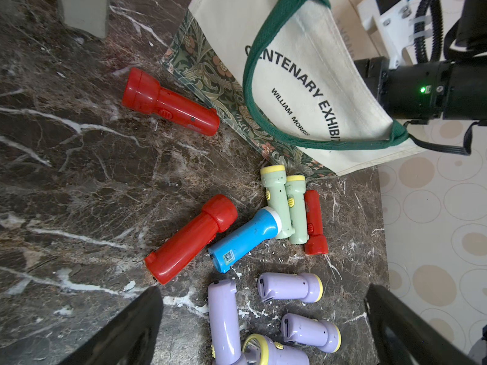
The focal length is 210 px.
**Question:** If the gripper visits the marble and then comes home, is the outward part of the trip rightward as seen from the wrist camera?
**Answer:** No

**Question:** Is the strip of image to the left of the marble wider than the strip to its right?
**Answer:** No

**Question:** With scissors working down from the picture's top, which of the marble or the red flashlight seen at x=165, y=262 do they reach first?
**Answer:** The marble

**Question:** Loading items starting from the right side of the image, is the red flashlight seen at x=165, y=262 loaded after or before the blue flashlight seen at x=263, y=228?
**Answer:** After

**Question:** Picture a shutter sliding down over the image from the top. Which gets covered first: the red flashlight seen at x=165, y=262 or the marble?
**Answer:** The marble

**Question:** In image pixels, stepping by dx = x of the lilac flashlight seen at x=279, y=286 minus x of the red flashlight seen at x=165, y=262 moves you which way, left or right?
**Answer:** Right

